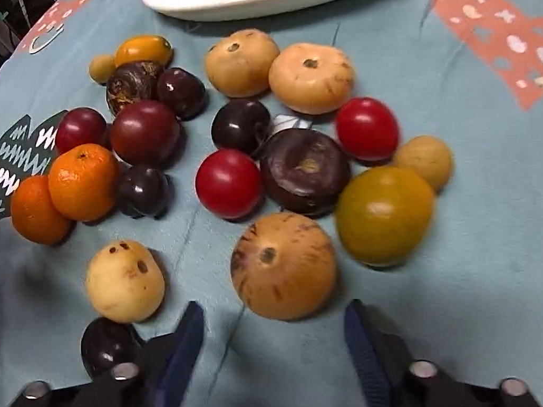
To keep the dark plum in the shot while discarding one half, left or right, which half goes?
right
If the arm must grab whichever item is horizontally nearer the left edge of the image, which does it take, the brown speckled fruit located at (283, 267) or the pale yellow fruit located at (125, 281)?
the pale yellow fruit
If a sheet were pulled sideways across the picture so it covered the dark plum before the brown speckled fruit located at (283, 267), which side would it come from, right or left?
left
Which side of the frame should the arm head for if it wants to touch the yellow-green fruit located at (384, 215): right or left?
right
